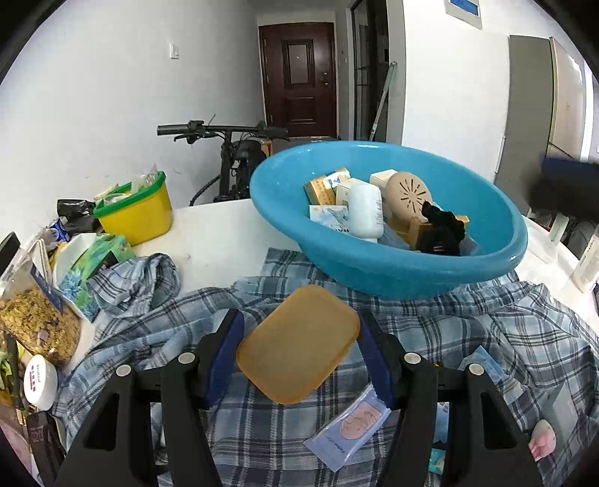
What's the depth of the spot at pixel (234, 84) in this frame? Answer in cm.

It's about 170.0 cm away.

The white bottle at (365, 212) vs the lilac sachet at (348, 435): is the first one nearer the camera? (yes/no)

no

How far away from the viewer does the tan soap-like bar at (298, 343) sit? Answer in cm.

I'd estimate 10.1 cm.

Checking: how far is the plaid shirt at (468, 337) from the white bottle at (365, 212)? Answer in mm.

It comes to 173 mm.

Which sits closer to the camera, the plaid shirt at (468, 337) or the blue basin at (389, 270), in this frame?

The nearer one is the blue basin.

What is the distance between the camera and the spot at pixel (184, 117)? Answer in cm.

The spot at pixel (184, 117) sits about 96.3 cm away.

